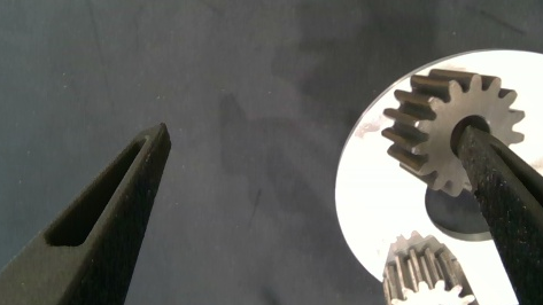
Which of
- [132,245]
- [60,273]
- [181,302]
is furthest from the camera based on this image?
[181,302]

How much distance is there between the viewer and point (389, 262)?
19.1cm

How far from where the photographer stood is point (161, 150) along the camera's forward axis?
12.1cm

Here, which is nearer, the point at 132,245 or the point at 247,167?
the point at 132,245

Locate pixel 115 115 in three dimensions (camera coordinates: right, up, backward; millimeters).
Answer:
(-83, 20, -200)

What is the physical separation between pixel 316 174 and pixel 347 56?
0.06 metres

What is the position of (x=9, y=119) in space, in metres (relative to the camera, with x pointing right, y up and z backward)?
(-0.147, 0.019, -0.213)

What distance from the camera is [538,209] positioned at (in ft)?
0.28

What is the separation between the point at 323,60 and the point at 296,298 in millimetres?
142

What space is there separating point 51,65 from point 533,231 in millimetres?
218

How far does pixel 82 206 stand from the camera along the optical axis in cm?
8.9

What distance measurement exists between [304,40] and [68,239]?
127 mm

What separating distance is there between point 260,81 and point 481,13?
10.2cm

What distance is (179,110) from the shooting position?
0.19 m

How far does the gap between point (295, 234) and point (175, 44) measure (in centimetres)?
11.8

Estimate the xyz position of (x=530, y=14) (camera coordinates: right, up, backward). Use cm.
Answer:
(10.9, 5.8, -15.2)

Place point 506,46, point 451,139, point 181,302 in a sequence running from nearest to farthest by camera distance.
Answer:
point 451,139, point 506,46, point 181,302

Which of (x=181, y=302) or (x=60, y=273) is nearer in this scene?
(x=60, y=273)

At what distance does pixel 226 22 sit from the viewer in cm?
17.3

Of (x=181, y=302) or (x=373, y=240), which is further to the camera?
(x=181, y=302)

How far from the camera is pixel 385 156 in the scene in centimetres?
17.7

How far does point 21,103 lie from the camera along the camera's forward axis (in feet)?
0.68

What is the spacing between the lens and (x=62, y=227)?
0.272 ft
